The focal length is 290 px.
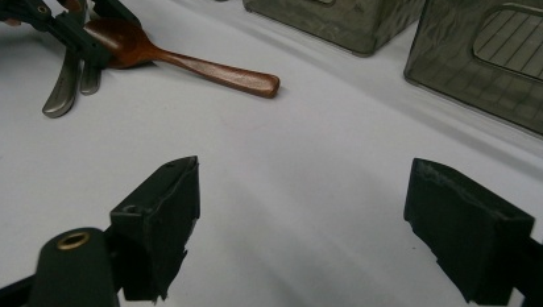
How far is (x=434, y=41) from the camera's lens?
0.562ft

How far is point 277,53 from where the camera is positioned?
0.768 ft

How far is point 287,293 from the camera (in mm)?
118

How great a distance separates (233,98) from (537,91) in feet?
0.576

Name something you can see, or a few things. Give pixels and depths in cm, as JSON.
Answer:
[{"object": "spoon", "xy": [191, 63], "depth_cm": 21.9}]

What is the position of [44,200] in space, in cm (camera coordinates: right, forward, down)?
(-12.7, 16.1, 2.7)

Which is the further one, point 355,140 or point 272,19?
point 272,19

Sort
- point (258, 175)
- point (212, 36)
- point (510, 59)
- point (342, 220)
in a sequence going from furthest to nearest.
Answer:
point (212, 36) > point (510, 59) > point (258, 175) > point (342, 220)

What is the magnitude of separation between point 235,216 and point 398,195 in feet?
0.270

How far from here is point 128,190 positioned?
16.0 cm

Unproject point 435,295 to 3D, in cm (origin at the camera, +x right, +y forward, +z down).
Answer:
(6.5, 11.3, 5.6)

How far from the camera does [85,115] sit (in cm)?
20.6

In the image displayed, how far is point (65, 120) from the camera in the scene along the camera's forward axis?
20.4 centimetres

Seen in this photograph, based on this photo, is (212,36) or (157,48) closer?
(157,48)

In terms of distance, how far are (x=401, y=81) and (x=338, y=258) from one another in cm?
13.7

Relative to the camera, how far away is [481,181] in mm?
145

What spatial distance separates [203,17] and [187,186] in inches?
10.05

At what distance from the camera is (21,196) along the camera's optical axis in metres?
0.164
